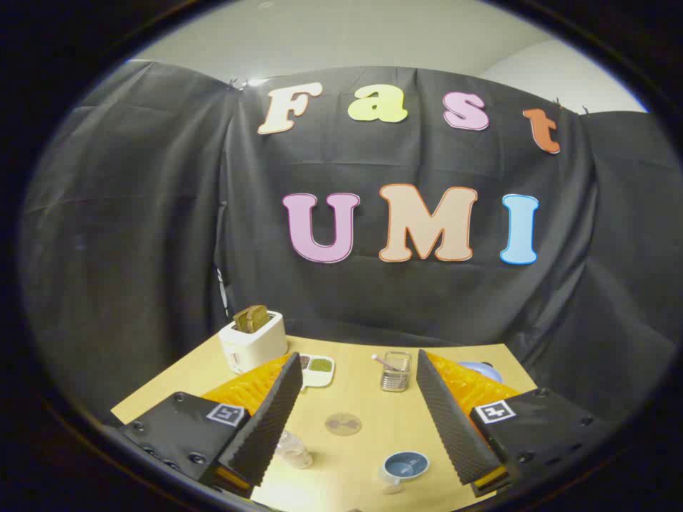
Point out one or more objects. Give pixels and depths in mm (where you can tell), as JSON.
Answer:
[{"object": "cup", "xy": [405, 466]}, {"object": "small clear bottle", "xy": [294, 452]}, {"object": "clear glass", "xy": [392, 377]}, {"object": "wooden table", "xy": [360, 397], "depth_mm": 499}, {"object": "white toaster", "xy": [252, 345], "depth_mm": 529}, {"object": "small white dish", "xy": [318, 369], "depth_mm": 604}]

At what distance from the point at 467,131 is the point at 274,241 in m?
0.904

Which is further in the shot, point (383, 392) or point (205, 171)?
point (205, 171)

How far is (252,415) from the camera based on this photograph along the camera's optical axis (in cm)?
6.8

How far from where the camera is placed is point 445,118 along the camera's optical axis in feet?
2.183

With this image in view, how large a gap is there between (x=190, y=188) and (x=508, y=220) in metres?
1.294

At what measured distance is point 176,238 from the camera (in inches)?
30.98

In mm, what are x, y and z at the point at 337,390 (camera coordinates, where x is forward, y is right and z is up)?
(532, -20, -413)

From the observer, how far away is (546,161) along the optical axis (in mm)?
596

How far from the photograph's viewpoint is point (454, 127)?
67.0 centimetres

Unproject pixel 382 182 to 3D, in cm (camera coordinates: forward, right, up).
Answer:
(77.1, 13.8, 29.8)

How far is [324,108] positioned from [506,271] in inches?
40.76

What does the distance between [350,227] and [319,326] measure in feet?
1.614

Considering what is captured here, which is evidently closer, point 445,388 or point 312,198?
point 445,388

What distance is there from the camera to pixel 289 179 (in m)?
0.850

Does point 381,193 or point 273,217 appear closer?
point 381,193

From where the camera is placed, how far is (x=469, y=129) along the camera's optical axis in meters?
0.649

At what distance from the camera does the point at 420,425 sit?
37.3cm
